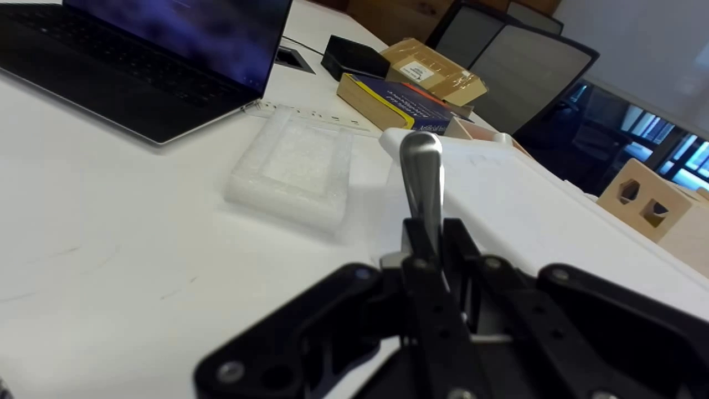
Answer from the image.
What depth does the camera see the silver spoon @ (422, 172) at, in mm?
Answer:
approximately 180 millimetres
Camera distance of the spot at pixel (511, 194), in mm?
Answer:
approximately 351 millimetres
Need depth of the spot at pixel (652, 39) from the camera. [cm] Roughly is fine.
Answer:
approximately 241 centimetres
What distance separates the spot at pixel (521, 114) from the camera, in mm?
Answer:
approximately 1287 millimetres
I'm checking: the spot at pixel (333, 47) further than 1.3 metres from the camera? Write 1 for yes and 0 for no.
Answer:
0
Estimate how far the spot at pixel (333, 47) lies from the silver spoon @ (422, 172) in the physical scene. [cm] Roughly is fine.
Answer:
approximately 87 centimetres
